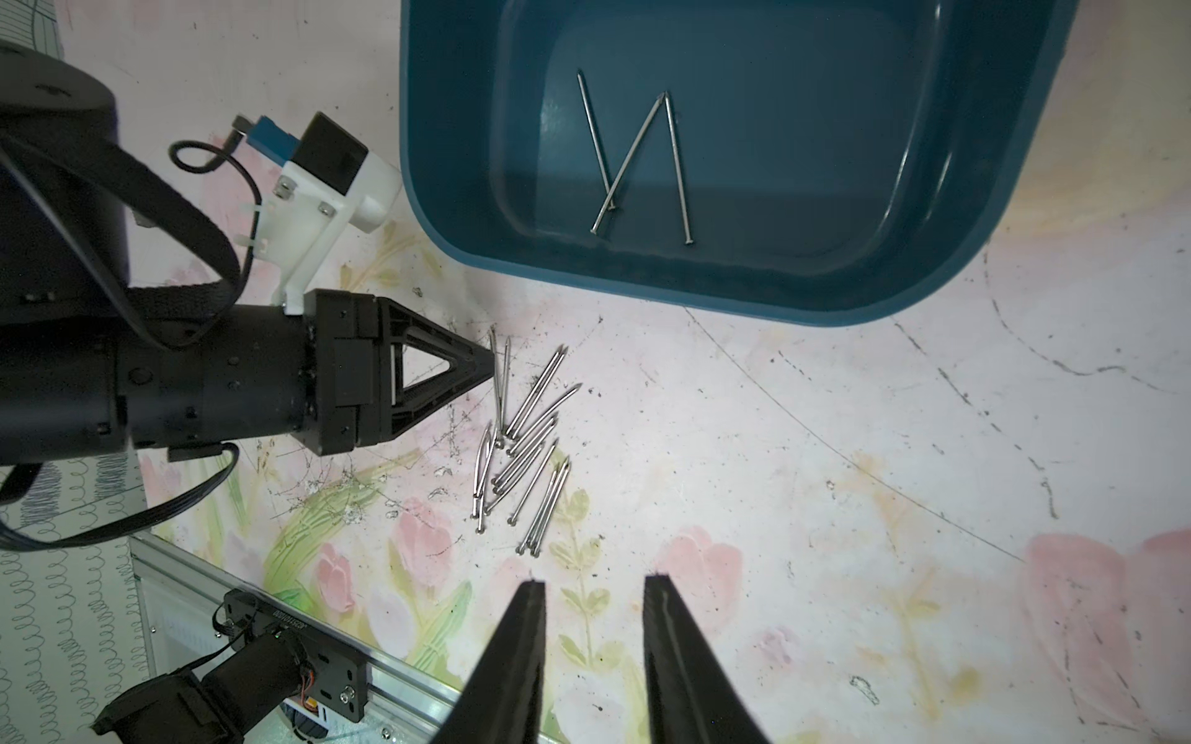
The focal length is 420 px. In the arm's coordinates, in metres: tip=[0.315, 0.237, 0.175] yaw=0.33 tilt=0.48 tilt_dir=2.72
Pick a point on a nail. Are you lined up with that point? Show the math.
Nail: pixel (664, 94)
Spot straight below the gripper: (690, 416)
Gap right in the image ≈ -0.017 m
Gap up in the image ≈ 0.162 m
Image right, in the arm's axes = (cos(yaw), sin(yaw)) = (cos(0.33), sin(0.33)) = (0.946, 0.324)
Image up, in the arm's axes = (-sin(yaw), cos(yaw)) = (-0.324, 0.946)
Move = gap right · image right + gap up · image up = -0.017 · (0.946, 0.324) + 0.162 · (-0.324, 0.946) = (-0.069, 0.148) m
Goal = tip + move = (0.315, 0.237) + (-0.069, 0.148) = (0.246, 0.385) m
Length of the move = √((-0.069)² + 0.148²) = 0.163 m
Lined up (within 0.02 m)? 0.163 ≥ 0.02, so no
